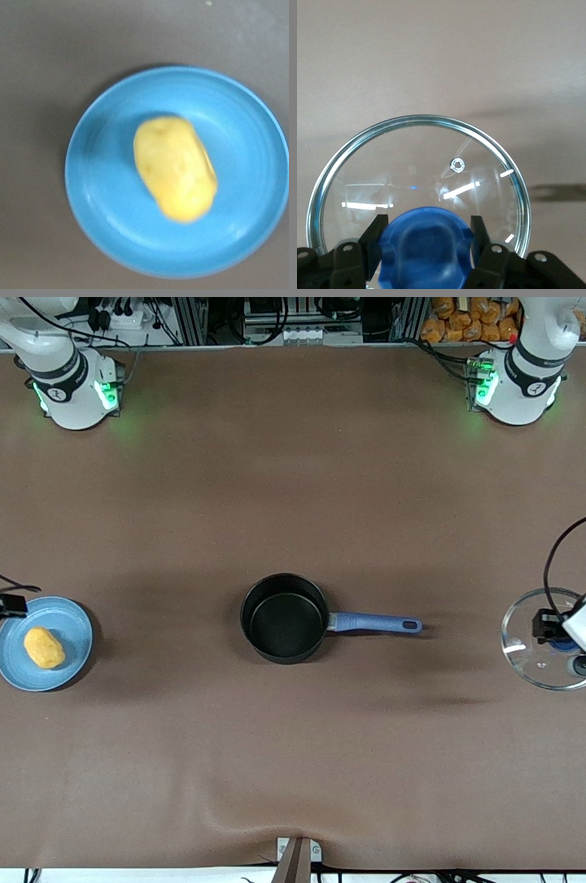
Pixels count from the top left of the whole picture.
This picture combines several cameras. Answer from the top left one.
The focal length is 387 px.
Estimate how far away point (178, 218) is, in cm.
32.1
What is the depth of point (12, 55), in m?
0.329
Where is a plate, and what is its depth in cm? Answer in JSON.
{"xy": [250, 154], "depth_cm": 34.0}
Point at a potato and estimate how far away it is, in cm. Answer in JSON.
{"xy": [177, 168], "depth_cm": 30.2}
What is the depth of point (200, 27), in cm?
31.6
